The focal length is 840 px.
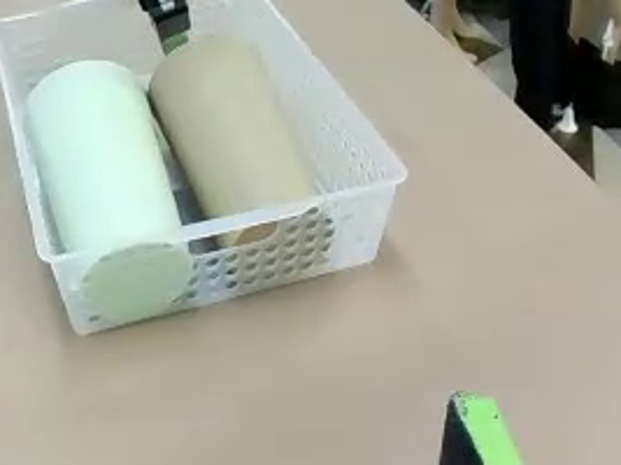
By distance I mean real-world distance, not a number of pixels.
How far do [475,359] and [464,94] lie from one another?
31.2cm

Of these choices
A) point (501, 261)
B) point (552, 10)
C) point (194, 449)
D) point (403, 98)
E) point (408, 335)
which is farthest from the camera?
point (552, 10)

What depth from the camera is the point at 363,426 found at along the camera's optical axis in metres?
0.421

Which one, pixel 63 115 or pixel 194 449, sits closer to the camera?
pixel 194 449

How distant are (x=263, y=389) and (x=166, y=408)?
2.05 inches

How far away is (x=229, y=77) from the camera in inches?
20.63

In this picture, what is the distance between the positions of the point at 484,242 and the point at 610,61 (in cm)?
204.2

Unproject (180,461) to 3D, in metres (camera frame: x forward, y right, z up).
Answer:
(0.402, -0.062, -0.113)

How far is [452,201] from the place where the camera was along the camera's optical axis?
1.894ft

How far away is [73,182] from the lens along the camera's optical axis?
47.1 cm

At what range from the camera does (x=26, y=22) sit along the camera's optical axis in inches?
23.92

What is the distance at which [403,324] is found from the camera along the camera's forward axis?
482 mm

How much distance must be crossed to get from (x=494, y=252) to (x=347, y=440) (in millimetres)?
178

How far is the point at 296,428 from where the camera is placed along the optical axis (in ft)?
1.377

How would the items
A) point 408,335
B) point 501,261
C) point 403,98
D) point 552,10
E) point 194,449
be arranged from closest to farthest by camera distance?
point 194,449 < point 408,335 < point 501,261 < point 403,98 < point 552,10

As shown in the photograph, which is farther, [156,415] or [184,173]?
[184,173]

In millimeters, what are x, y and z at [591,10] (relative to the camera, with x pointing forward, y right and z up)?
(2328, 837, 630)

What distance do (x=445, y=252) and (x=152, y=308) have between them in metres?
0.186

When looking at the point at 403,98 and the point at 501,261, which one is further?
the point at 403,98

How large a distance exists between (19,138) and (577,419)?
365mm

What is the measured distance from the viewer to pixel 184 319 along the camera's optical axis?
19.12 inches

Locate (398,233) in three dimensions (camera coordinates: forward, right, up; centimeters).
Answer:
(55.0, 5.8, -0.1)

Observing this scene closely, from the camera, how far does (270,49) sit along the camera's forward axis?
636mm
